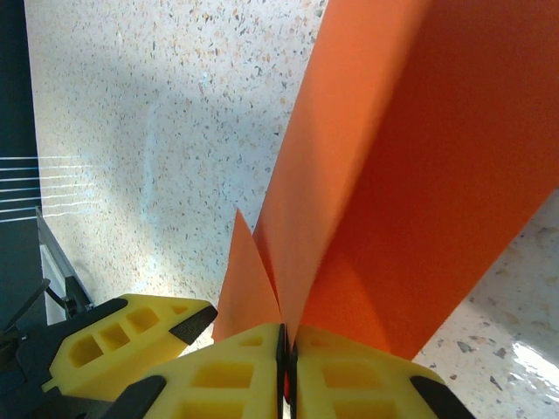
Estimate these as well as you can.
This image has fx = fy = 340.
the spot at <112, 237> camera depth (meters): 0.331
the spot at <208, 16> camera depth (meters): 0.174
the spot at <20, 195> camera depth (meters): 0.565
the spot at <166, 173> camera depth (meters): 0.231
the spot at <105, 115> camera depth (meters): 0.298
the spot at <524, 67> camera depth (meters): 0.076
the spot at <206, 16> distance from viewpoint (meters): 0.175
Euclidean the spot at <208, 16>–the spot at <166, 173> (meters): 0.102
